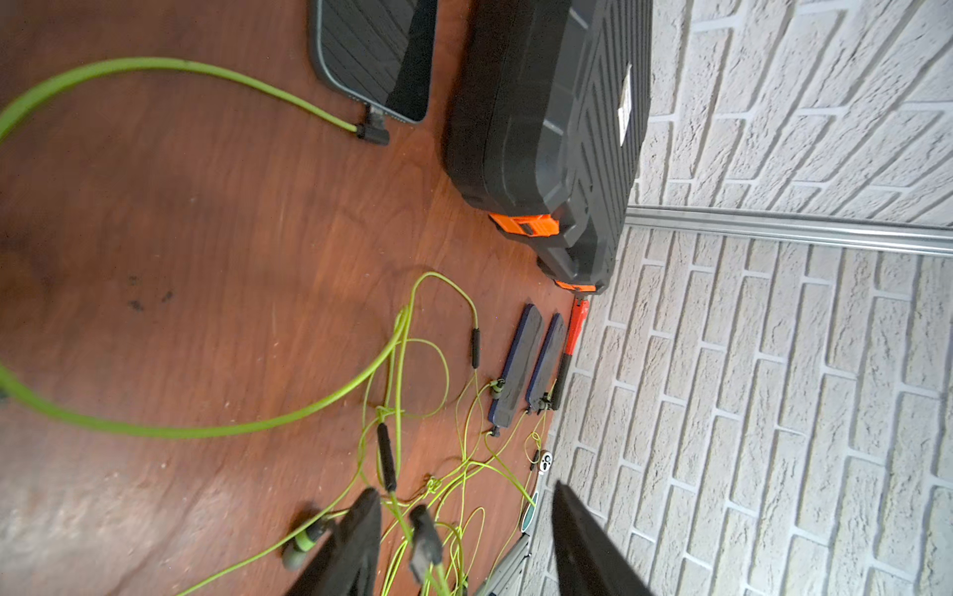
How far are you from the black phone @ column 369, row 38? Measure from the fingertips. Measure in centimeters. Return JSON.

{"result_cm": 18.3}

